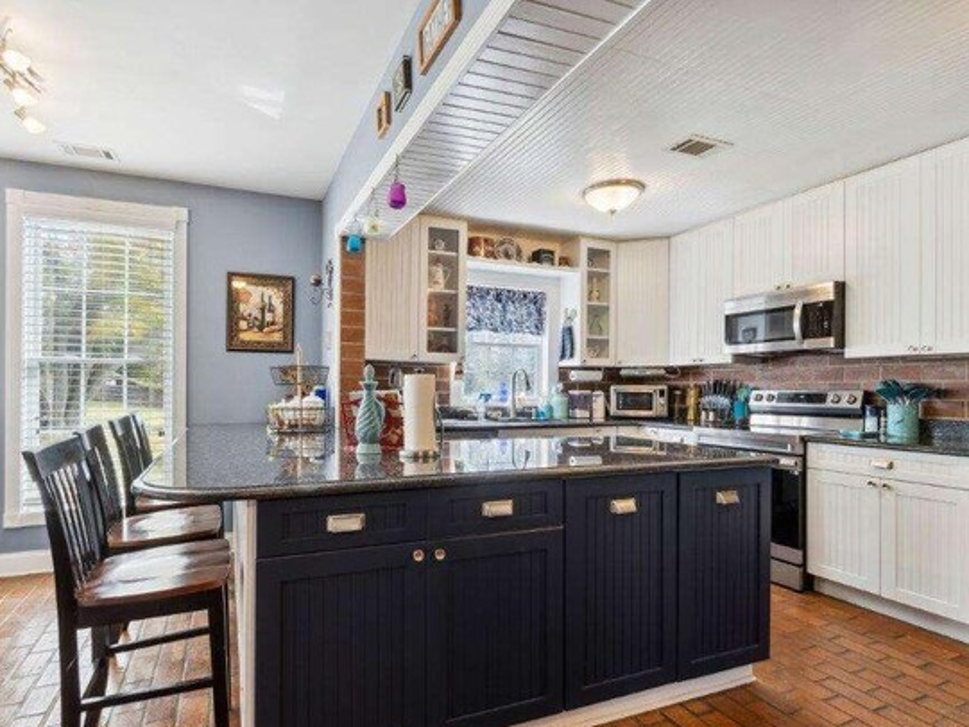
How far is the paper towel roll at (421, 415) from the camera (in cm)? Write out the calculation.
Edges: (419, 373), (420, 457)
Physical size: about 29.8 cm
Apparent size = sqrt((420 - 419)^2 + (457 - 373)^2) = 84 px
Focal length: about 570 px
Depth = focal length * physical size / apparent size = 570 * 29.8 / 84 = 202.2 cm
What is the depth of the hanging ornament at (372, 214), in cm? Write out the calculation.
Edges: (373, 192), (373, 237)
Physical size: about 22.2 cm
Apparent size = 237 - 192 = 45 px
Depth = focal length * physical size / apparent size = 570 * 22.2 / 45 = 281.2 cm
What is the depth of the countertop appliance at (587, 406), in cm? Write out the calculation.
Edges: (568, 406), (607, 406)
Physical size: about 31.6 cm
Apparent size = 607 - 568 = 39 px
Depth = focal length * physical size / apparent size = 570 * 31.6 / 39 = 461.8 cm
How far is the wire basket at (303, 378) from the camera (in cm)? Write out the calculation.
Edges: (270, 373), (329, 373)
Physical size: about 33.3 cm
Apparent size = 329 - 270 = 59 px
Depth = focal length * physical size / apparent size = 570 * 33.3 / 59 = 321.7 cm
